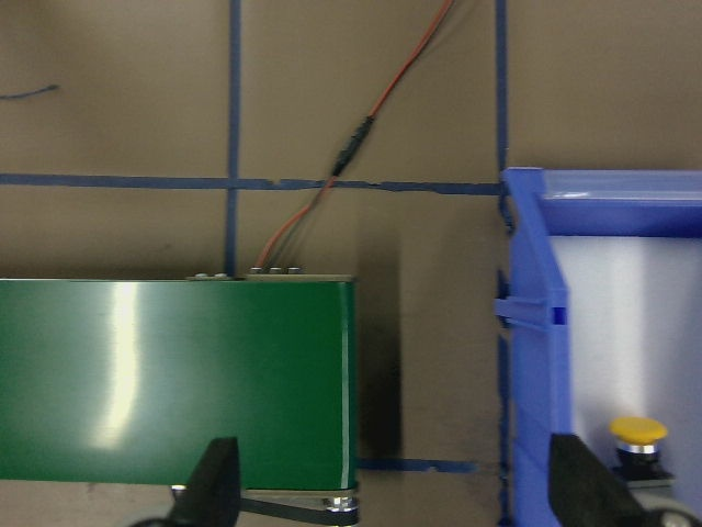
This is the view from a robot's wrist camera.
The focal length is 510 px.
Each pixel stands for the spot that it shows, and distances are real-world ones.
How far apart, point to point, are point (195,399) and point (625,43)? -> Taking depth into account, point (195,399) and point (625,43) are 18 inches apart.
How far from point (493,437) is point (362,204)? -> The estimated distance from point (493,437) to point (362,204) is 9 inches.
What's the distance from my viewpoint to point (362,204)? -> Point (362,204) lies at roughly 18 inches from the camera.
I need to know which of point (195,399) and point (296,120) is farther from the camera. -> Of the pair point (195,399) and point (296,120), the one farther out is point (296,120).
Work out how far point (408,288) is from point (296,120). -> The distance separating point (408,288) and point (296,120) is roughly 7 inches.
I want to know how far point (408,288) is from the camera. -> Point (408,288) sits 17 inches from the camera.
